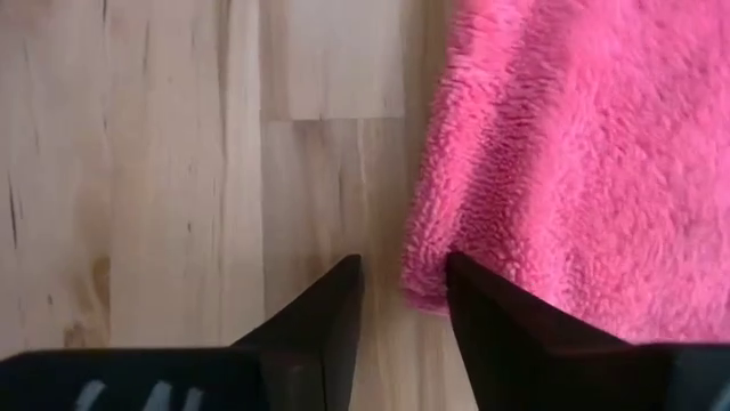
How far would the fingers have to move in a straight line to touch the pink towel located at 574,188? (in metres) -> 0.056 meters.
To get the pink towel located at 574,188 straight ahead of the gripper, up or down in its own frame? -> Up.
